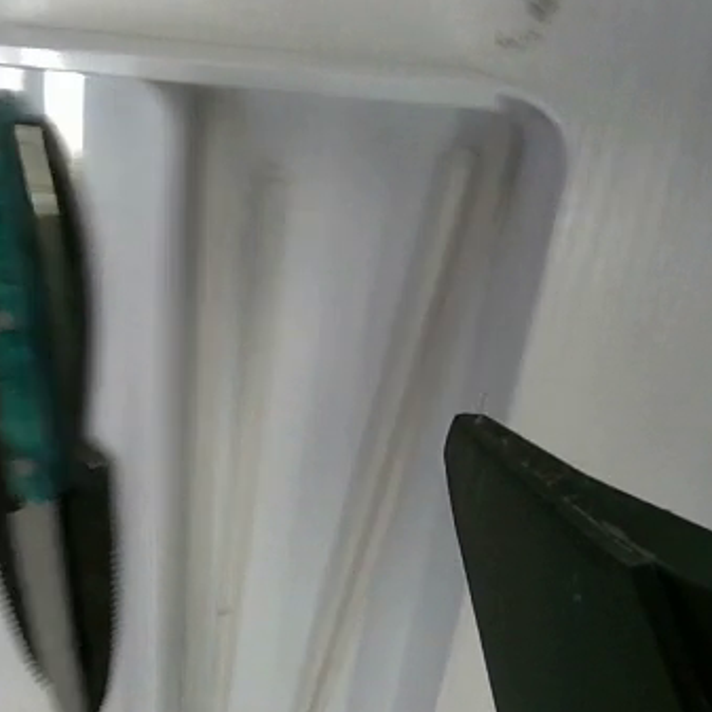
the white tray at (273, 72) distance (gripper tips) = 9 cm.
